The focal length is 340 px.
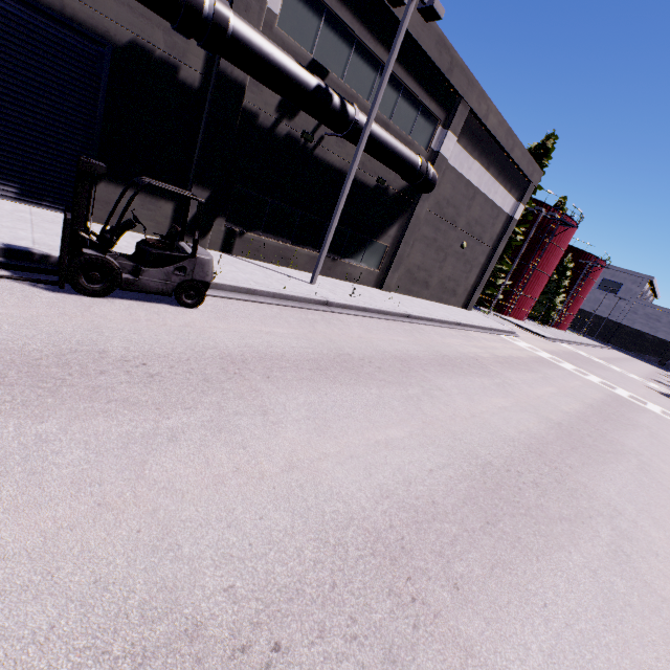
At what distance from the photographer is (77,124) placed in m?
8.82

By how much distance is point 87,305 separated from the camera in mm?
5688

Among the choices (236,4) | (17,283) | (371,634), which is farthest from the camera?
(236,4)

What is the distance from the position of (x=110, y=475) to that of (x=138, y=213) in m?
9.77

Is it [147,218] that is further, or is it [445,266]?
[445,266]

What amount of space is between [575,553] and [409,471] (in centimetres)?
228

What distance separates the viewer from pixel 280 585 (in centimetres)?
265

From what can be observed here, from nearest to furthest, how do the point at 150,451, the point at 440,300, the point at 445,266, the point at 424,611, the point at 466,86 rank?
the point at 424,611
the point at 150,451
the point at 466,86
the point at 445,266
the point at 440,300

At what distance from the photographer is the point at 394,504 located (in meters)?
3.95

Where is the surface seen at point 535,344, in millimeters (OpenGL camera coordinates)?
(14503, -719, -24234)

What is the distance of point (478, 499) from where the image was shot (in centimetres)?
463

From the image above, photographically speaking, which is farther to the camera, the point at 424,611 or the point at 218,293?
the point at 218,293

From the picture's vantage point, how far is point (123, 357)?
4.68 meters

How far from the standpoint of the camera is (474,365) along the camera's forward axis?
1170 cm

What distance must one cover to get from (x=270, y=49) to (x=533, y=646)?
12.8 metres

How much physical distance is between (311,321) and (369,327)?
102 inches

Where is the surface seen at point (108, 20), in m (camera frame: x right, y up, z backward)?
(-5.50, 7.64, -8.13)

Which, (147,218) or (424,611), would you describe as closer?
(424,611)

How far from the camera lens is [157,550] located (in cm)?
256

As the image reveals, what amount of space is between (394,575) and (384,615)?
395mm

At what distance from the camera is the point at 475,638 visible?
2.83m

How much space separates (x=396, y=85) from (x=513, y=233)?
79.1 feet

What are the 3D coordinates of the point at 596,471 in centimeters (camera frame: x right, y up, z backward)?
(547, -286, -701)
